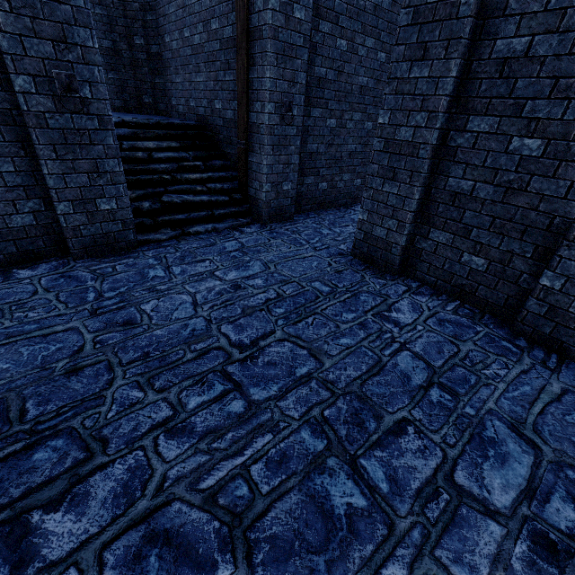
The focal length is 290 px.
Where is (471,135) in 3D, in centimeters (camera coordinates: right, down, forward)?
(239, -198, 374)

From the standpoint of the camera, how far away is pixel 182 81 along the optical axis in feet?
26.7

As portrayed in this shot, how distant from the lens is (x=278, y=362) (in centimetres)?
307

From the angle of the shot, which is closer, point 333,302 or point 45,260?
point 333,302

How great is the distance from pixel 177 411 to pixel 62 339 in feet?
5.59

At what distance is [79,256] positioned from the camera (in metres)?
4.63

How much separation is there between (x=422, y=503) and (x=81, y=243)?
17.8 feet

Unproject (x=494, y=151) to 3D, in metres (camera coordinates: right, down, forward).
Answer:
(2.60, -1.71, 3.60)

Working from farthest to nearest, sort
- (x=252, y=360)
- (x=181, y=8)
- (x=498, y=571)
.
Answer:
(x=181, y=8) → (x=252, y=360) → (x=498, y=571)

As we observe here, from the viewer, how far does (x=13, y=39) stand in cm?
327

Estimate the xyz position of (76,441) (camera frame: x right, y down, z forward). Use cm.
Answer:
(-162, 118, 221)

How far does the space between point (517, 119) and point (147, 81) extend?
10405mm

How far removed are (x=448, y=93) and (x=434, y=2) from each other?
105 centimetres

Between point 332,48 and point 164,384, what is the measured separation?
7329 millimetres

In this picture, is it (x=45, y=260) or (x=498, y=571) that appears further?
(x=45, y=260)

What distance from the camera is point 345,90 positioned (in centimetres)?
692

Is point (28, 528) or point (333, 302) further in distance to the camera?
point (333, 302)

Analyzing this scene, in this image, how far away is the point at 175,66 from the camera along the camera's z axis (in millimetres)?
8203

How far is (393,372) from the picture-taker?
307cm

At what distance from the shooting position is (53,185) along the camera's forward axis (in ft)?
13.3

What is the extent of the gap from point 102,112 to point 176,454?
451cm

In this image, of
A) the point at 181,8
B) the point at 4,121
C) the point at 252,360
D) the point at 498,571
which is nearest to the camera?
the point at 498,571

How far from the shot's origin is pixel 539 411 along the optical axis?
2.78 meters
